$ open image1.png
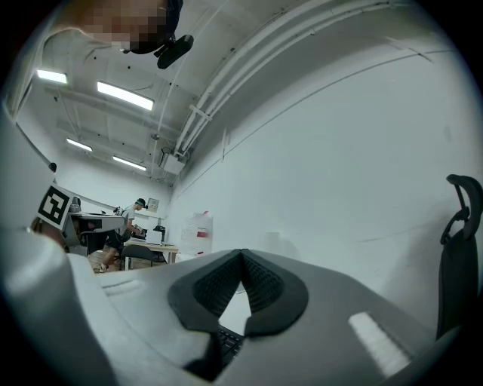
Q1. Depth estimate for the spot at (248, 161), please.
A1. 43.8 inches

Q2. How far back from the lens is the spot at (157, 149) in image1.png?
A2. 120.0 inches

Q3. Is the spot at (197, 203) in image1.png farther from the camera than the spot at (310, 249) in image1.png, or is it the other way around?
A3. the spot at (197, 203) in image1.png

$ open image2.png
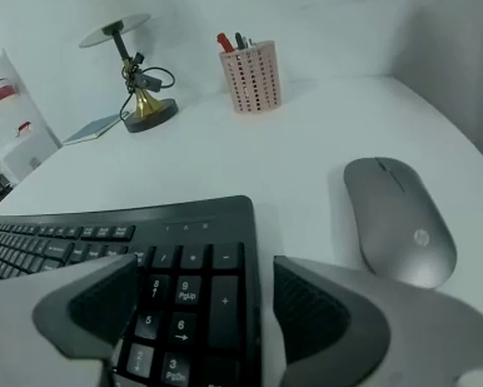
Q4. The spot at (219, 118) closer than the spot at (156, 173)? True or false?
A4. false

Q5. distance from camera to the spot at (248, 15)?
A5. 10.7 inches

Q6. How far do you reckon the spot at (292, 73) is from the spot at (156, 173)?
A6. 13.1 inches

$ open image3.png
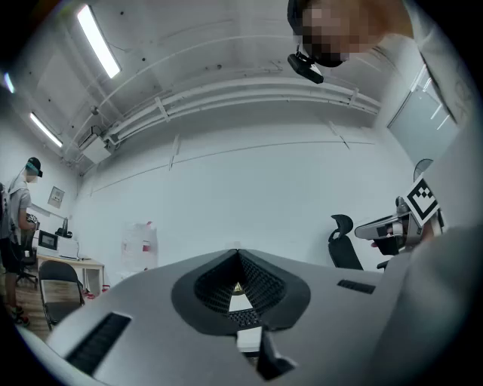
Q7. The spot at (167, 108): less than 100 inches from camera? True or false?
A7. true

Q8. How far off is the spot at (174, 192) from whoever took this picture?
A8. 47.6 inches

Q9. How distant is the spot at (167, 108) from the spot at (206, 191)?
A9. 55.1 inches

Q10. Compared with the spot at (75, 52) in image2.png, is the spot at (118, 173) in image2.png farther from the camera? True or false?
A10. false

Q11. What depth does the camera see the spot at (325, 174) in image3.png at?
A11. 43.4 inches

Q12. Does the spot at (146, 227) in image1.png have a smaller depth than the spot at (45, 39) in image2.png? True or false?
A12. false

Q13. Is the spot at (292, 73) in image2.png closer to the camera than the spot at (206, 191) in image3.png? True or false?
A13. true

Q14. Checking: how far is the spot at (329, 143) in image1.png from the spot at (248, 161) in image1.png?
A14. 28.7 inches

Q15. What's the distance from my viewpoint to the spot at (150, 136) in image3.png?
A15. 73.5 inches

